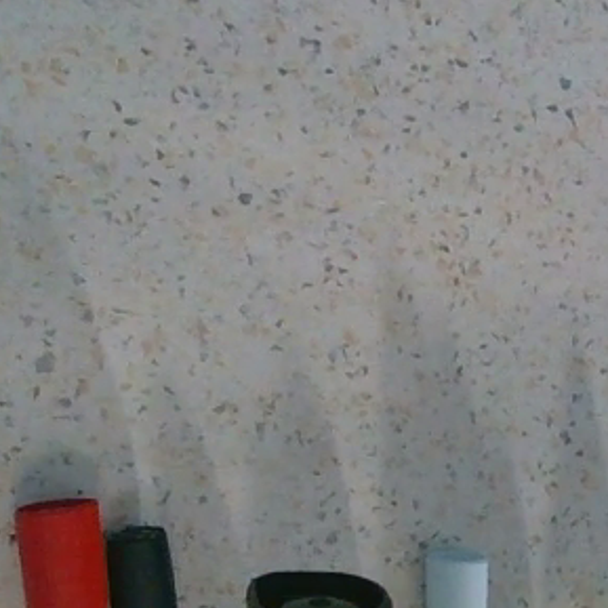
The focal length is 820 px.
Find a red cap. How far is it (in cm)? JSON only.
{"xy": [64, 564], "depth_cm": 17.4}
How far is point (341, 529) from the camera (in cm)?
21.9
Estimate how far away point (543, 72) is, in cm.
23.8
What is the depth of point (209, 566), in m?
0.203
